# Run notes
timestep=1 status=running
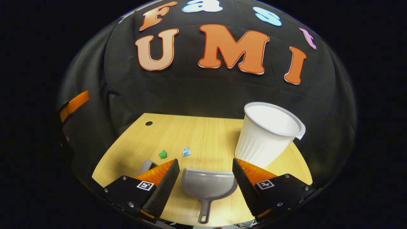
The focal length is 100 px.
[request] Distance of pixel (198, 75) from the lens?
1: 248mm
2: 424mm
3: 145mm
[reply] 2: 424mm
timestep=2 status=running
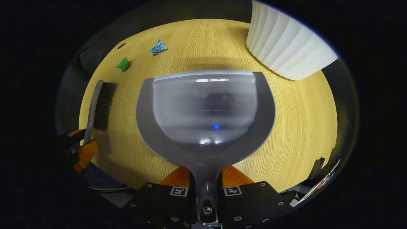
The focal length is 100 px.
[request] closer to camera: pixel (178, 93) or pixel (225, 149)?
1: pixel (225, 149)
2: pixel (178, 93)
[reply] 1: pixel (225, 149)
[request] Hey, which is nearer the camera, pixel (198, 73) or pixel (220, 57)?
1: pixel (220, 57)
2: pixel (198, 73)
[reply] 2: pixel (198, 73)
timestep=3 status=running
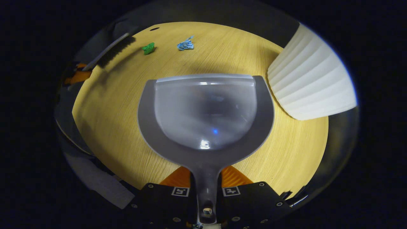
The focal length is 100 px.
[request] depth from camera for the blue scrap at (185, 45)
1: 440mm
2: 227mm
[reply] 2: 227mm
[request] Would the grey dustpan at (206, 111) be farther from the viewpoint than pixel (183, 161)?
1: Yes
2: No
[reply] 1: Yes
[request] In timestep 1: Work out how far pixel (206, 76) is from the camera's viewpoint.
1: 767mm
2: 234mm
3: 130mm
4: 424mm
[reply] 4: 424mm
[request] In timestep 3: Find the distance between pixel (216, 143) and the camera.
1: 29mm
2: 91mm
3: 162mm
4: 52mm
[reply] 3: 162mm
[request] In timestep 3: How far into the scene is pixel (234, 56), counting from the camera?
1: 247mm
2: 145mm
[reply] 1: 247mm
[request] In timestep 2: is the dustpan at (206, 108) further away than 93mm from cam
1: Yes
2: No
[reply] 1: Yes
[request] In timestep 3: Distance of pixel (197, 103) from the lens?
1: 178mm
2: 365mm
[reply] 1: 178mm
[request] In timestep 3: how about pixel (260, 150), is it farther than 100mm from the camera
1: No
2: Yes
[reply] 2: Yes
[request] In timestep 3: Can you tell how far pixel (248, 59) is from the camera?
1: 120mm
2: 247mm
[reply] 2: 247mm
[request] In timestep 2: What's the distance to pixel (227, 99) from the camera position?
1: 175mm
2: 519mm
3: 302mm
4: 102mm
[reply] 1: 175mm
